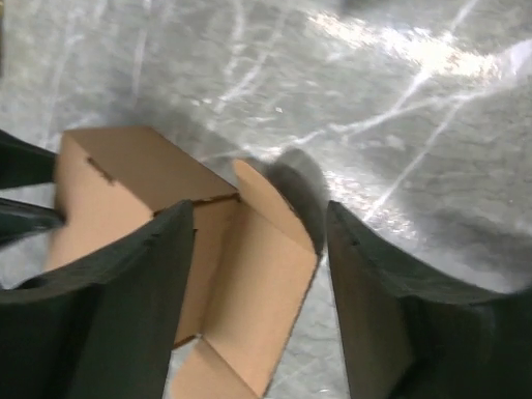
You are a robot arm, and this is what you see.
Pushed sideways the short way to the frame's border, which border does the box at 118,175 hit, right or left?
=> left
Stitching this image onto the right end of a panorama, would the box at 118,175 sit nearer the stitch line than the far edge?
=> yes
